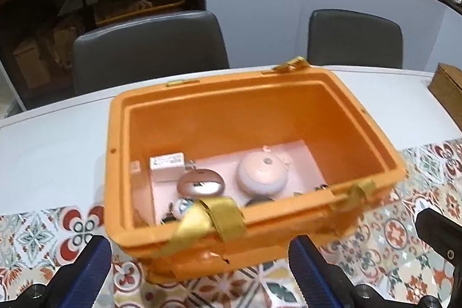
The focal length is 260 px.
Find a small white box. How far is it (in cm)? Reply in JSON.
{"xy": [166, 166], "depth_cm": 35.4}
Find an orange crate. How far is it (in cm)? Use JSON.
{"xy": [208, 117], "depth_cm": 33.8}
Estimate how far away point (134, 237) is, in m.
0.19
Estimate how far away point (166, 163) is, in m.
0.36
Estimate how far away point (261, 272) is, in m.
0.30
